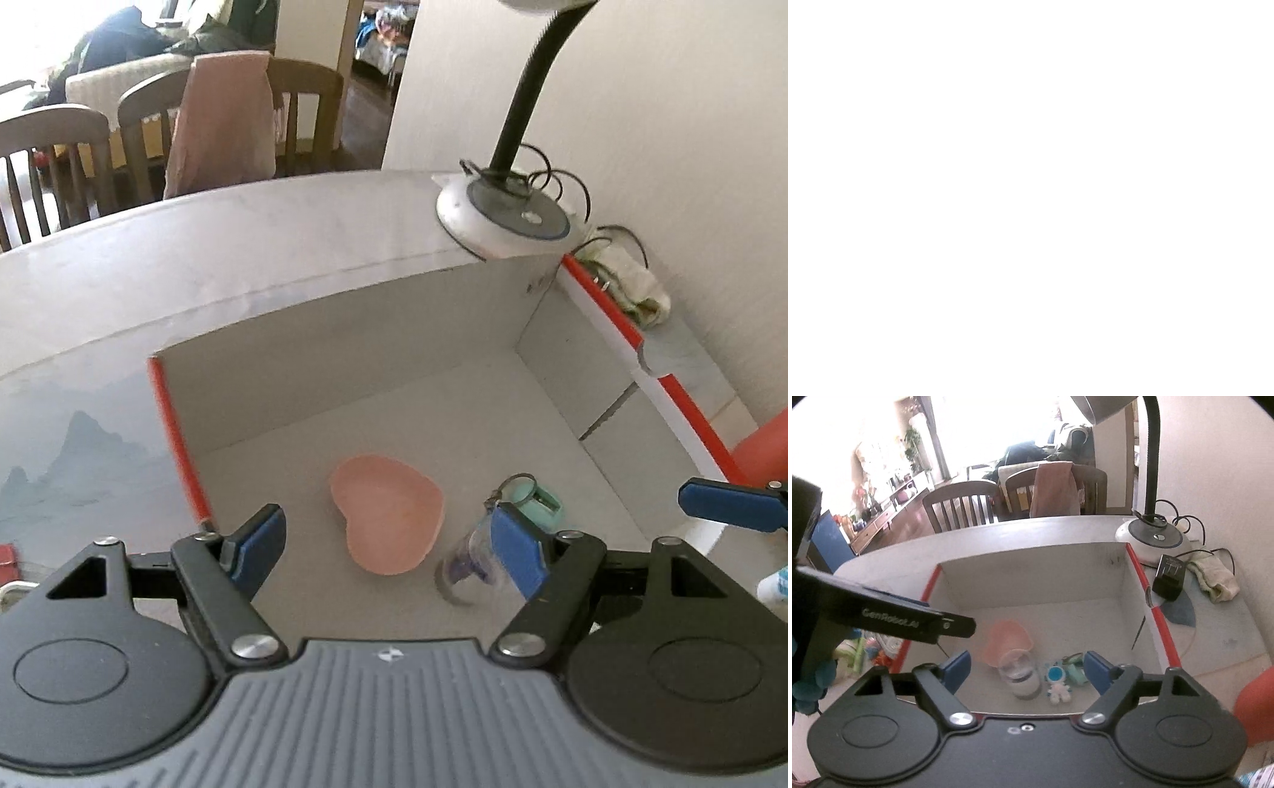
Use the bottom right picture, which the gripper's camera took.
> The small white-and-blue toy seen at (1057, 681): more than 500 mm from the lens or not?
Nope.
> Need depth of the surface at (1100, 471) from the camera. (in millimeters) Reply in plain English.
I'd estimate 790 mm.
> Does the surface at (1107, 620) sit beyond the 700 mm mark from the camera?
Nope.
